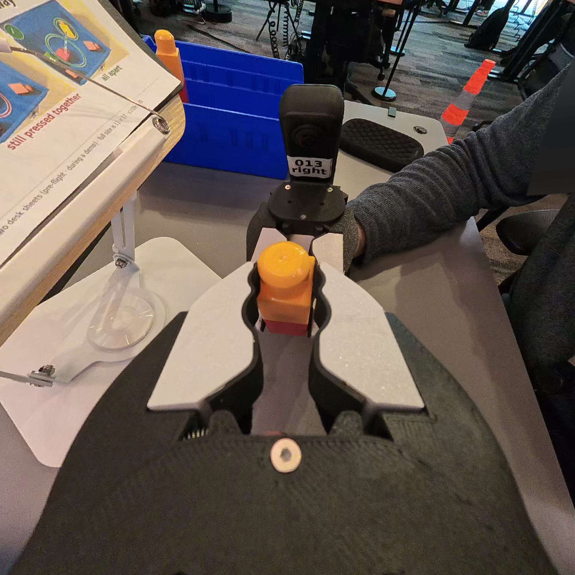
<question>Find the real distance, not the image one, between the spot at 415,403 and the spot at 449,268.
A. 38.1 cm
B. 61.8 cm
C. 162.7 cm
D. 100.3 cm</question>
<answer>A.</answer>
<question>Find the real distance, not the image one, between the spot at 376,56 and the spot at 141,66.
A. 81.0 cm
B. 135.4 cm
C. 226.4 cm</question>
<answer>C.</answer>
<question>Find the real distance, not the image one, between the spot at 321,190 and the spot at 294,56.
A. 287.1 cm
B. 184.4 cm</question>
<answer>A.</answer>
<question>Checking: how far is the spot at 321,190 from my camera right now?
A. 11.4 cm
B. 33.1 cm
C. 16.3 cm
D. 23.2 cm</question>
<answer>D.</answer>
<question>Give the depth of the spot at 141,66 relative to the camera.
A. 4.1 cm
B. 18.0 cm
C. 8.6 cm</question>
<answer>B.</answer>
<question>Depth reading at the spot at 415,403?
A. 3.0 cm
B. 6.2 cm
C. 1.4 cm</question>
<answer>B.</answer>
